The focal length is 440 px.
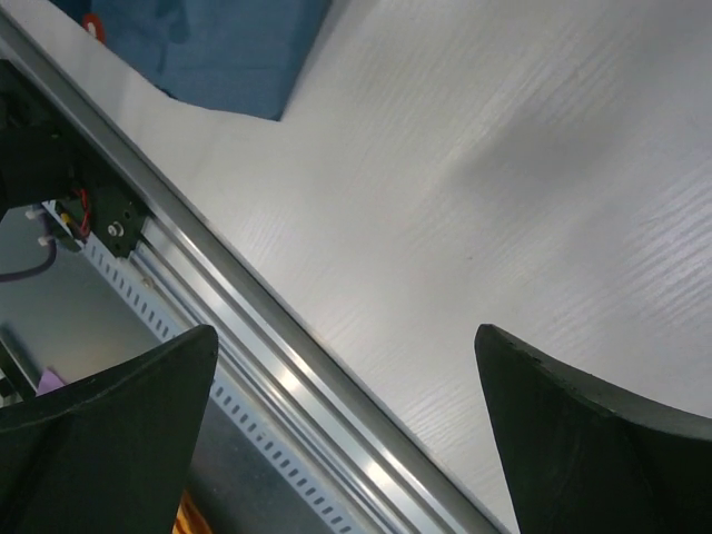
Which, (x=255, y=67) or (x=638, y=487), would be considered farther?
(x=255, y=67)

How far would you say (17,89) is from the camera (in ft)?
1.225

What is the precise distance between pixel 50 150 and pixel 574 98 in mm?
384

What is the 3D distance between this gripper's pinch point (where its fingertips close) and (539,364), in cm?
6.5

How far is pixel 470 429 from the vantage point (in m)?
0.277

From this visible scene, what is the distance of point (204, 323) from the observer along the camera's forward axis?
1.228ft

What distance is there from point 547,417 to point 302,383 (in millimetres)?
267

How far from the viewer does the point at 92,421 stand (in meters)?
0.077

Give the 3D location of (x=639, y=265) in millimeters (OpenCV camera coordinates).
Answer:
(126, -2, 193)

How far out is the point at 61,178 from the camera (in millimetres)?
365

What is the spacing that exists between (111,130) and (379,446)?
32.8 cm

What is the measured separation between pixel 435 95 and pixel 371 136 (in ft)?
0.135

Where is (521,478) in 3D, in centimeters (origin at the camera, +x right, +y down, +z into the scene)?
(4.2, 5.3, 11.1)

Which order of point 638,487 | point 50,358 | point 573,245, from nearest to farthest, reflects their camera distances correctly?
point 638,487 < point 573,245 < point 50,358

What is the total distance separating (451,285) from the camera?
0.806 feet

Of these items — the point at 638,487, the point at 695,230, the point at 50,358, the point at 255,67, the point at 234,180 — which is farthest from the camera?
the point at 50,358

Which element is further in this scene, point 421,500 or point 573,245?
point 421,500

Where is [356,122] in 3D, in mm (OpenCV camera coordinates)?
(0, -80, 236)

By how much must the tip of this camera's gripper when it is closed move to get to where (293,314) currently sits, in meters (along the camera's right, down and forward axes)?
(-0.042, 0.012, 0.171)

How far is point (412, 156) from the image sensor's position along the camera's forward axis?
228mm

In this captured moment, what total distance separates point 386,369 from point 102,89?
304 mm

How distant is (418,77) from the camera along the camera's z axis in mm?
211

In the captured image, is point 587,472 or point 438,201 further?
point 438,201

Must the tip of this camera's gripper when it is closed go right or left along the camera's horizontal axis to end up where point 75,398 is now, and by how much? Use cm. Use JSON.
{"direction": "left", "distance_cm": 5.1}

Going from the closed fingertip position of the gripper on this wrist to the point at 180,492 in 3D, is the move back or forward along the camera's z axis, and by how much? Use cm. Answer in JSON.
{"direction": "back", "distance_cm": 3.1}

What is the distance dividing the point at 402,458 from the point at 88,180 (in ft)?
1.127

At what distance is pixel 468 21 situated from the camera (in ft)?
0.628
